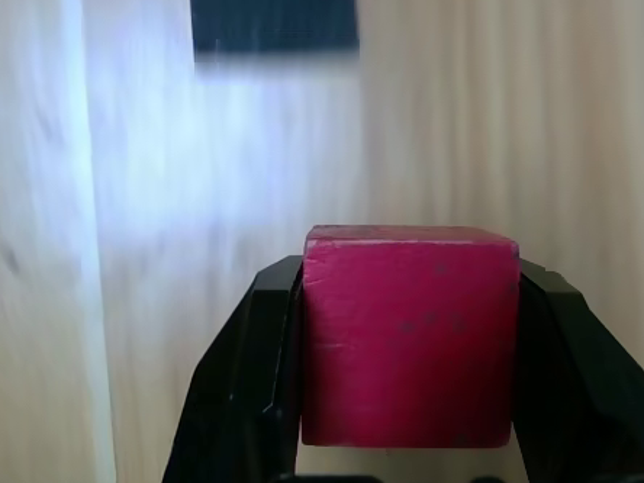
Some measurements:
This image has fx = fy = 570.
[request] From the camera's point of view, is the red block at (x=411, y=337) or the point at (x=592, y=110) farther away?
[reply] point at (x=592, y=110)
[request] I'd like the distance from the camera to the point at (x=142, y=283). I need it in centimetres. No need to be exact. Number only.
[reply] 17
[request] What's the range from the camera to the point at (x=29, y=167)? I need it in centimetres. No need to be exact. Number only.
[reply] 18
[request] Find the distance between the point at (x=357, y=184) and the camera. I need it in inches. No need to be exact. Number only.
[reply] 7
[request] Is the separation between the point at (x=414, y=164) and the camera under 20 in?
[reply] yep
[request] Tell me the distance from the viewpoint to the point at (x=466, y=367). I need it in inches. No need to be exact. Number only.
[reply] 4
